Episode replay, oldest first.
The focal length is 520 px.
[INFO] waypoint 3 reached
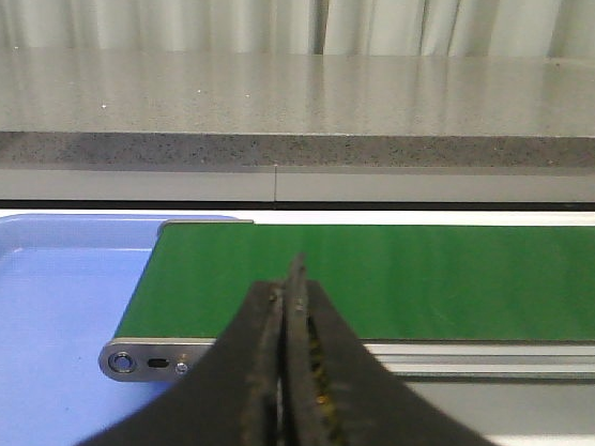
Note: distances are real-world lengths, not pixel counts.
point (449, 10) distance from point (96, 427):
105.9 centimetres
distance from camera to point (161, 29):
108.0 centimetres
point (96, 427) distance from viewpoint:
32.8 centimetres
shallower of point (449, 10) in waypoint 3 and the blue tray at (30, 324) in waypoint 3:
the blue tray at (30, 324) in waypoint 3
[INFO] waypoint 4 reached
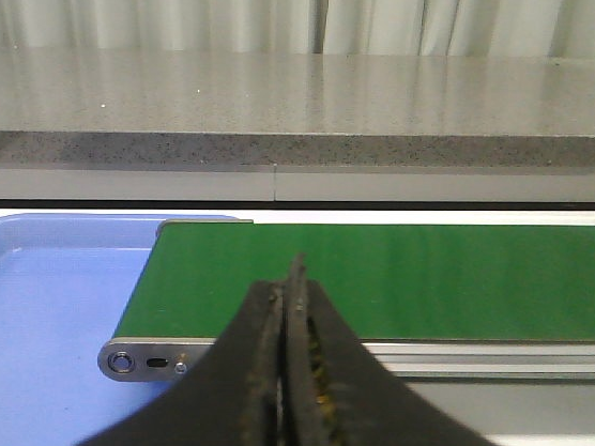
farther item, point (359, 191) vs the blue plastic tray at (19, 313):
point (359, 191)
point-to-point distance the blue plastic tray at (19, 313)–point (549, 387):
40.0 centimetres
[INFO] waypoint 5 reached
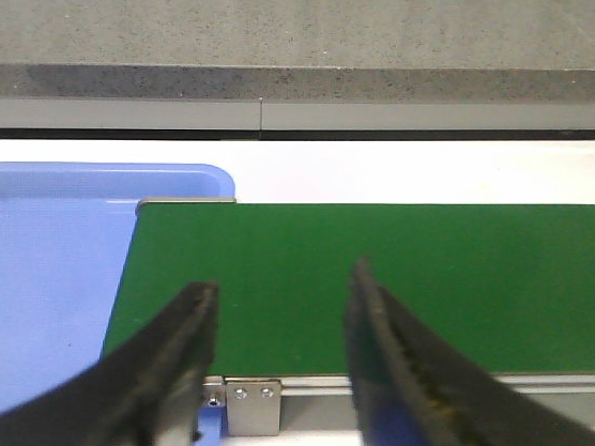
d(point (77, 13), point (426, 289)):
50.6 centimetres
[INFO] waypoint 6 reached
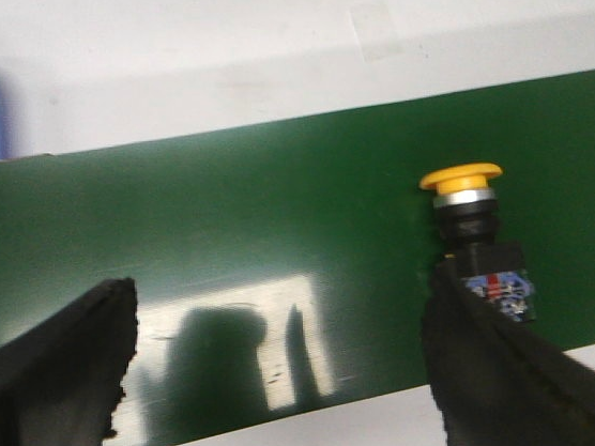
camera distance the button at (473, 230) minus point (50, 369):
17.7 centimetres
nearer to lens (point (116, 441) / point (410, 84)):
point (116, 441)
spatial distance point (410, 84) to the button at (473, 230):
14.8 centimetres
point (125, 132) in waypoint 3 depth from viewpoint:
57.4 centimetres
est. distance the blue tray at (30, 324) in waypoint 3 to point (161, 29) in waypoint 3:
82.9 centimetres
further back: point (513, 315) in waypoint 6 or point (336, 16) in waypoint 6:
point (336, 16) in waypoint 6
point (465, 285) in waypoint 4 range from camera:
36.4 centimetres
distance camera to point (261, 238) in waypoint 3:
41.8 centimetres
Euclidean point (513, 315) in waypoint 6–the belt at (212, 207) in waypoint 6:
15.4 centimetres
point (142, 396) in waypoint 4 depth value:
34.6 centimetres
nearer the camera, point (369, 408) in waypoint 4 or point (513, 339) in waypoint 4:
point (369, 408) in waypoint 4
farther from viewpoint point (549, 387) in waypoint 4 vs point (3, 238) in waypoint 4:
point (3, 238) in waypoint 4
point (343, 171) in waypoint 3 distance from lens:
61.5 centimetres
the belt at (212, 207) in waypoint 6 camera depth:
26.7 centimetres
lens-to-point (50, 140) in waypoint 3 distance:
57.2 centimetres
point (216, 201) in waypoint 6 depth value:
26.8 centimetres
